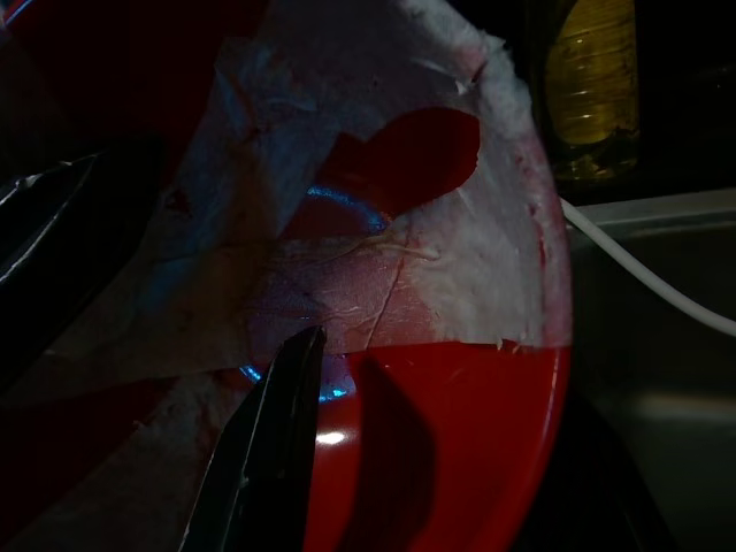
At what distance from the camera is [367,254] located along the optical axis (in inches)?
5.07

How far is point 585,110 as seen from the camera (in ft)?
1.270

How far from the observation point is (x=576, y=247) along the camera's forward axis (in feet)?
1.202

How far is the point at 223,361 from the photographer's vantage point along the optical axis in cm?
13.5

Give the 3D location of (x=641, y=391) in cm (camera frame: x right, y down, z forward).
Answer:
(23.4, 11.0, 40.1)

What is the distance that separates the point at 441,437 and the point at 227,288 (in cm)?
7.1

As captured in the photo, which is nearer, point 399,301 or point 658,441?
point 399,301

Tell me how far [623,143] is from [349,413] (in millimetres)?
358

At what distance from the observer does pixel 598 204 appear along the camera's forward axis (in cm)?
37.5

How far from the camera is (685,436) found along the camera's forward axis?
383 mm

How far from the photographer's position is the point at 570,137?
40.2 cm

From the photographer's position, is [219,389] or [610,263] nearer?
[219,389]

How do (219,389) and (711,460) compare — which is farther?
(711,460)

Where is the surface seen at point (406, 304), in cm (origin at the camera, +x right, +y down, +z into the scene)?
(1.0, 1.1, 12.9)

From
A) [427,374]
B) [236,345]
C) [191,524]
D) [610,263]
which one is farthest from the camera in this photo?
[610,263]

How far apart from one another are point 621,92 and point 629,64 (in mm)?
20

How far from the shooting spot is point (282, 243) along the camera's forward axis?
13.1 centimetres

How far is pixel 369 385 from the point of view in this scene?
0.129m

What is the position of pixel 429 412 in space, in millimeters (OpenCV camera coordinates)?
(13, 34, 106)

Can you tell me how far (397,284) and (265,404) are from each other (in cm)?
6.0

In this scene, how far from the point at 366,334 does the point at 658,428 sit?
38.0 cm

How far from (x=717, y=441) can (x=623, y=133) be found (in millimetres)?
259

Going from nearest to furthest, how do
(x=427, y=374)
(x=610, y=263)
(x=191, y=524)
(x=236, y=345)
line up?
1. (x=191, y=524)
2. (x=427, y=374)
3. (x=236, y=345)
4. (x=610, y=263)
